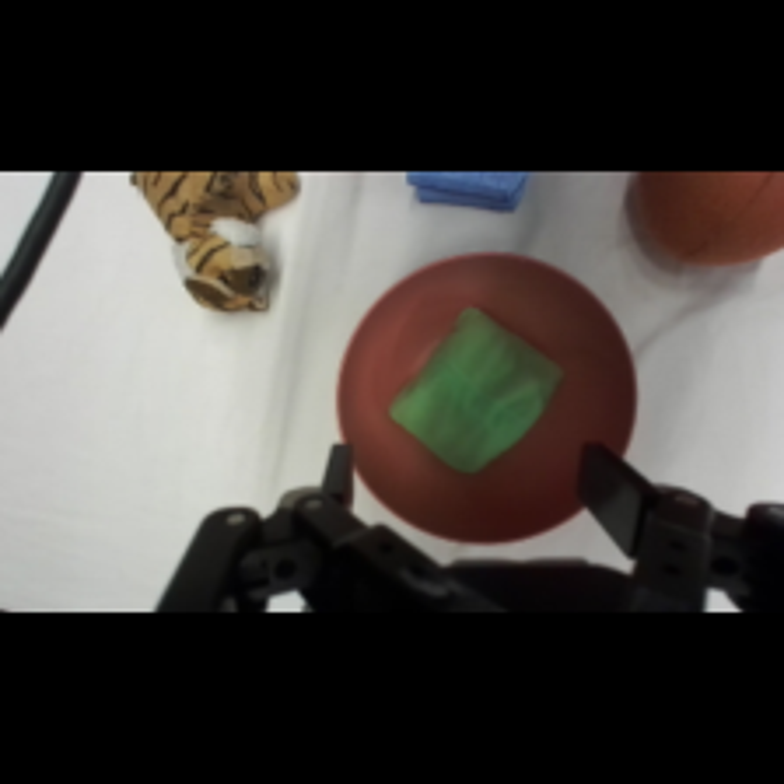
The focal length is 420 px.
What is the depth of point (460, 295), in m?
0.28
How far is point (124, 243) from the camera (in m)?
0.33
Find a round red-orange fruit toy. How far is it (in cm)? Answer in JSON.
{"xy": [708, 215], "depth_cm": 23.0}
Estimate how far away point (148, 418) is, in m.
0.35
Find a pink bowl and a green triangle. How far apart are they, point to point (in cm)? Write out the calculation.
Pink bowl: pixel (383, 358), depth ≈ 29.1 cm
Green triangle: pixel (477, 390), depth ≈ 29.4 cm
Difference across the image ≈ 6.9 cm
Depth difference = 29.4 − 29.1 = 0.3 cm
Straight-line distance = √(difference across the image² + depth difference²) = √(6.9² + 0.3²) = 6.9 cm
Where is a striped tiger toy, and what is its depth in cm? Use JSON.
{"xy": [215, 232], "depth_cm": 27.1}
